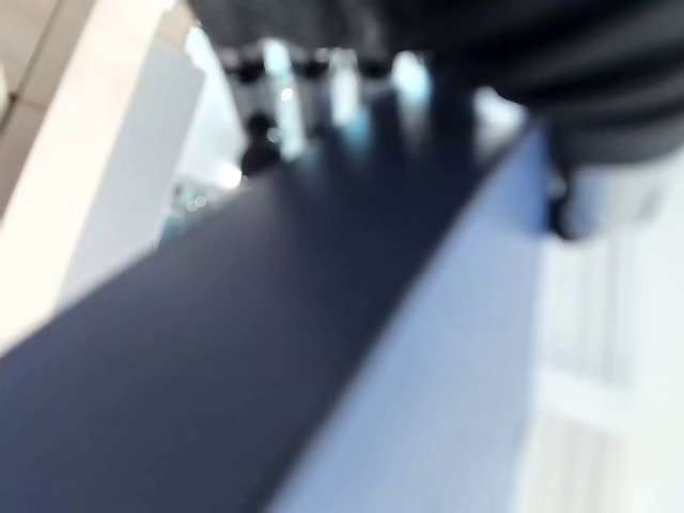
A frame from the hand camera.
Quick sanity check: the surface at (x=496, y=142) more than 200 mm out from the camera?
Answer: No
farther from camera: the surface at (x=290, y=43) or the surface at (x=177, y=248)?
Answer: The surface at (x=290, y=43)
Who is nearer to the camera, the surface at (x=557, y=95) or the surface at (x=397, y=261)?
Answer: The surface at (x=397, y=261)
Depth-wise, the surface at (x=230, y=377) or the surface at (x=509, y=319): which comes first?
Answer: The surface at (x=230, y=377)
How far off is the surface at (x=290, y=43) from the surface at (x=177, y=248)? A rough figure will do.
Answer: Approximately 66 mm
